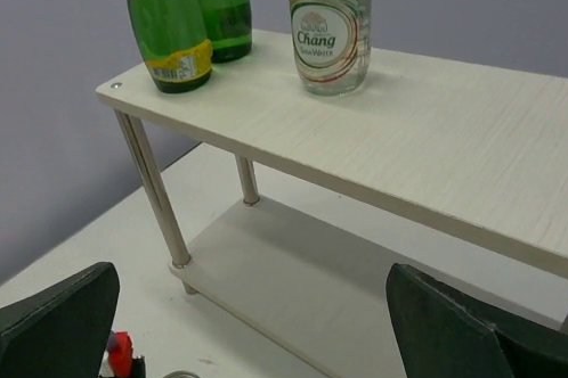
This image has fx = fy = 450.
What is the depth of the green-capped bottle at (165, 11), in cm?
40.4
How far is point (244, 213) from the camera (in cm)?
72.1
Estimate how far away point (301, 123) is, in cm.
36.0
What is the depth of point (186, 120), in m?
0.40
